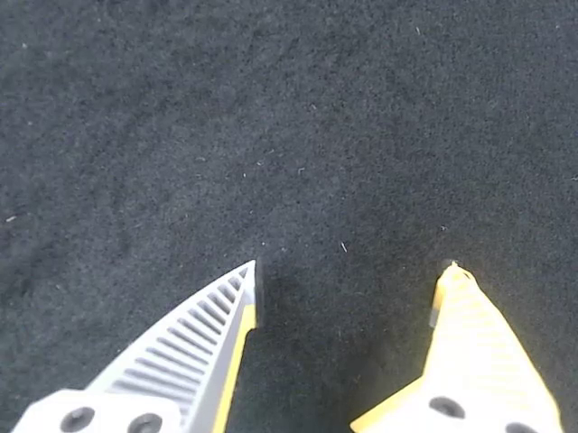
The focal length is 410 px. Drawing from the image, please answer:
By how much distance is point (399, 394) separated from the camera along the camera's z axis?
15.6 cm

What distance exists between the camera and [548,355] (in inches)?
7.11

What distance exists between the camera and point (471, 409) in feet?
0.225

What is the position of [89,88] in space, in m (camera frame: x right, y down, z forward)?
(-0.064, -0.042, 0.140)

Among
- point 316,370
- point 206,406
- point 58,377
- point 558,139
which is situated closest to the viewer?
point 206,406

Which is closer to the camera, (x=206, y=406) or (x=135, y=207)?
(x=206, y=406)

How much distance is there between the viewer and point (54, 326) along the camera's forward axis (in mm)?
133

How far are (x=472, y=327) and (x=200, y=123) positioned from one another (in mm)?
108

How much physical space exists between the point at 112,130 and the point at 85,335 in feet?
0.226

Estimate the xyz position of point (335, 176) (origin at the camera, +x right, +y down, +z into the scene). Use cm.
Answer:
(2.2, -1.4, 16.0)

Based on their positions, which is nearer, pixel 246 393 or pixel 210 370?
pixel 210 370

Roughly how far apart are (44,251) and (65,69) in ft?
0.201

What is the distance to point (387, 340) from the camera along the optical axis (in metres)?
0.162

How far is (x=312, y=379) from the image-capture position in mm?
153

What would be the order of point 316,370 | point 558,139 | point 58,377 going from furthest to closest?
point 558,139, point 316,370, point 58,377

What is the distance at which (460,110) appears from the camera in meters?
0.177

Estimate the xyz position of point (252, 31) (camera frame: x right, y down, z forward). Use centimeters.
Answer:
(-1.0, -6.8, 15.5)

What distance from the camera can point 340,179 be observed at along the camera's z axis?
16.1cm

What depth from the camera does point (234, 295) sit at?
116 millimetres

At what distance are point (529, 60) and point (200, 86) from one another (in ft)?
0.491

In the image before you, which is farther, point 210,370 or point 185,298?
point 185,298

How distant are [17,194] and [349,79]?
4.96 inches

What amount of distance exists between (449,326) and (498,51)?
5.61 inches
